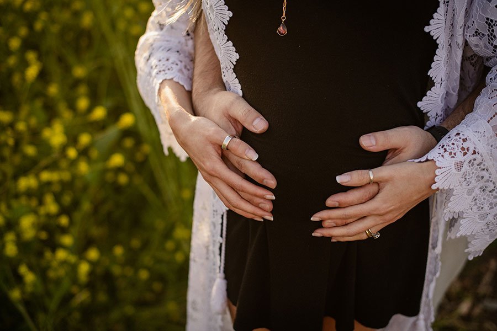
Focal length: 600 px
Prompt: What is the longest measurement of the white tassel at pixel (220, 278) in inches?
Response: 5.9 inches

Prompt: The white tassel at pixel (220, 278) is how far from the camera in inches?
Response: 33.8 inches

